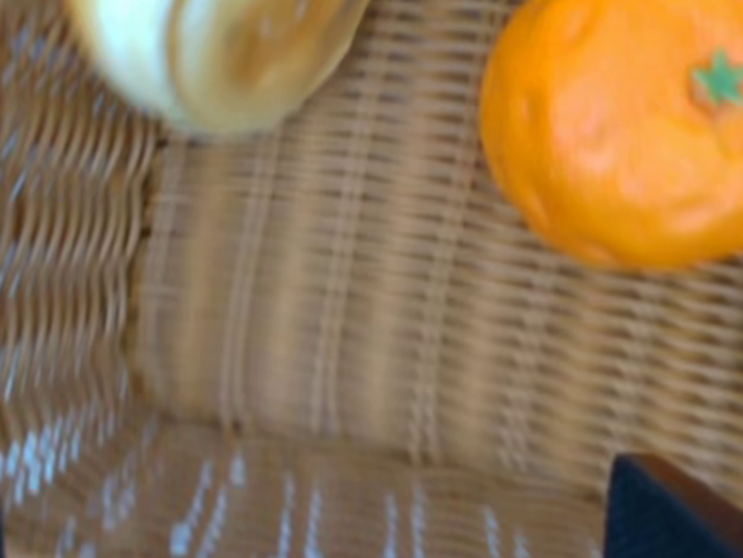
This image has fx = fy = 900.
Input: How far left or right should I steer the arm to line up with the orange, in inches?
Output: Right by 2.8 inches
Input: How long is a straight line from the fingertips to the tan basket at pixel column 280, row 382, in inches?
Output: 5.2 inches
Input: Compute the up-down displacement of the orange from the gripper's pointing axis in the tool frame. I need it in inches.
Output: Up by 1.2 inches
